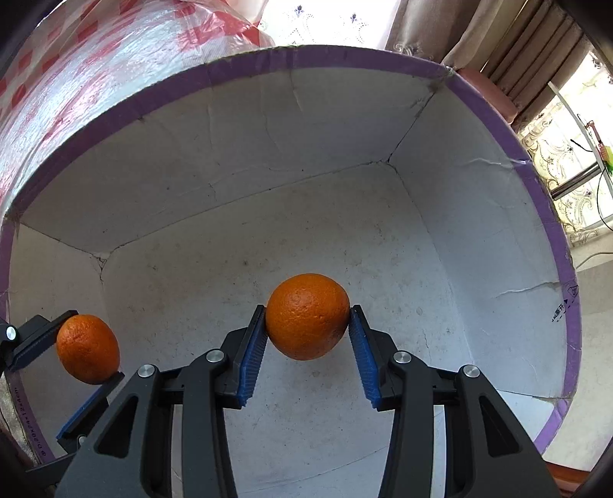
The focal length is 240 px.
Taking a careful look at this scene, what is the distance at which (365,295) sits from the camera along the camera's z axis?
167mm

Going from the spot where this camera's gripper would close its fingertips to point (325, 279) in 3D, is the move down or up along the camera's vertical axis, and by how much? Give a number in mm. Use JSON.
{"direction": "up", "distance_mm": 25}

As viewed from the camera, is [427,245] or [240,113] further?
[427,245]

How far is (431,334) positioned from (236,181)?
7.48 inches

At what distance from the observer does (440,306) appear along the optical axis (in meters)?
0.17

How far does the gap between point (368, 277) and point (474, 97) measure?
0.486ft

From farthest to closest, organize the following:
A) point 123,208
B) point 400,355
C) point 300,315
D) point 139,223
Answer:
1. point 139,223
2. point 123,208
3. point 300,315
4. point 400,355

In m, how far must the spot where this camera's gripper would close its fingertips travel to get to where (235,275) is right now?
0.07

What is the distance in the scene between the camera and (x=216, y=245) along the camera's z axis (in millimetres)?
166

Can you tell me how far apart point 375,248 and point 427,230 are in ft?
0.18

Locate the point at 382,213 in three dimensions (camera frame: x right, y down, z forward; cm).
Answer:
(6.1, -3.3, 18.5)

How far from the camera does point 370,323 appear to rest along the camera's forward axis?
0.16 meters

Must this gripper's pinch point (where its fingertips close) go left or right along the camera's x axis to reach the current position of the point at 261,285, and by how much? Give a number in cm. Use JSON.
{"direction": "left", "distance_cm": 3.4}

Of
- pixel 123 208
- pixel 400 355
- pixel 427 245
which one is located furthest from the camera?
pixel 427 245

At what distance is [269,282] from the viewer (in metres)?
0.16

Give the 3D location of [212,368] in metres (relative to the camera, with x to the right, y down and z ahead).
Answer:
(-0.031, 0.037, 0.066)

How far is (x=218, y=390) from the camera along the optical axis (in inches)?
2.39

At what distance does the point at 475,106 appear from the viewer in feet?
0.31

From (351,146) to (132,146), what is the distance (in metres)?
0.15

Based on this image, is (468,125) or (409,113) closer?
(468,125)

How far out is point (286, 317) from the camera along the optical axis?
0.325 feet

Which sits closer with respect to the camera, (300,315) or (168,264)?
(300,315)

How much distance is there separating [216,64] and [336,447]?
0.821ft

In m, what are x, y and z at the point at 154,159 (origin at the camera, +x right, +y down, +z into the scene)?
(-0.085, -0.052, 0.102)

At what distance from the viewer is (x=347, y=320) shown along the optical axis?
108mm

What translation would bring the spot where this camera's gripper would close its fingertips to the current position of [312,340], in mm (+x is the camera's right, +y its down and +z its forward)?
(1, 1, -31)

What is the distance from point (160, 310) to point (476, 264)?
24.1 centimetres
